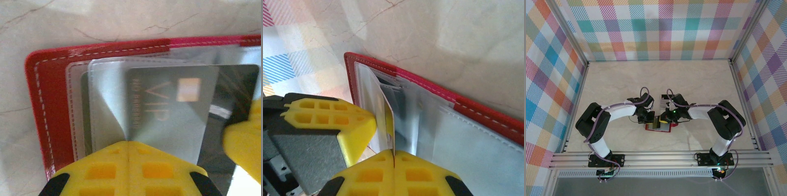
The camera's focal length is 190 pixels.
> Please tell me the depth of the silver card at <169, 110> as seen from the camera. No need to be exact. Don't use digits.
Nine centimetres
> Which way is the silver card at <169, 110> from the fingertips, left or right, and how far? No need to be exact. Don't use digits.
Right by two centimetres
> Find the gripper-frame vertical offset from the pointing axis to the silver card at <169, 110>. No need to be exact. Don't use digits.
Up by two centimetres
